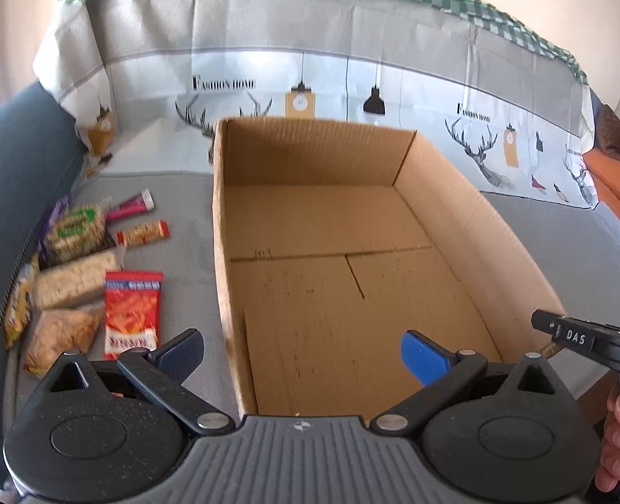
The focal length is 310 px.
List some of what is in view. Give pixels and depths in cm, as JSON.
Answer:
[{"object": "red packet", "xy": [131, 313], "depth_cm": 25.4}, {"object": "pink tube", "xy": [131, 204], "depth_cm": 36.5}, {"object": "cardboard box", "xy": [322, 214], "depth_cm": 37.6}, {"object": "orange bar", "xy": [143, 234], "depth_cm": 33.1}, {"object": "snacks", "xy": [80, 272], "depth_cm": 25.7}]

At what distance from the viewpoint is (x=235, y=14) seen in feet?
1.424

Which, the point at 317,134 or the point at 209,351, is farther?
the point at 317,134

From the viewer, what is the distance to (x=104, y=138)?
446 millimetres

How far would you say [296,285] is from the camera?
0.298 m

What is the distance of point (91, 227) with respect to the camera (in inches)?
11.24

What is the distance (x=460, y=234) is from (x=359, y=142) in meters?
0.175

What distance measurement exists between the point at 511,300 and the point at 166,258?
38.0 cm

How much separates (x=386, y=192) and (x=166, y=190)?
320 millimetres

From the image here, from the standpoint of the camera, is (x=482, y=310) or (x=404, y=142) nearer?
(x=482, y=310)

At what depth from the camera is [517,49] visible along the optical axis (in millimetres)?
584

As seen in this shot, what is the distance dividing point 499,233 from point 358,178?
21.5cm

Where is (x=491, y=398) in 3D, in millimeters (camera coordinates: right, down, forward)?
(47, 37, 61)

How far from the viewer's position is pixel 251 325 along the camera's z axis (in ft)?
0.854

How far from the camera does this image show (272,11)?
0.447 metres

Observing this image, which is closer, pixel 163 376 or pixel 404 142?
pixel 163 376

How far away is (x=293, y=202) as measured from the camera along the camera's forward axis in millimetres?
384

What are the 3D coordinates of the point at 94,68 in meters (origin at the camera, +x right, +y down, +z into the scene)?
(-0.373, -0.325, 0.357)
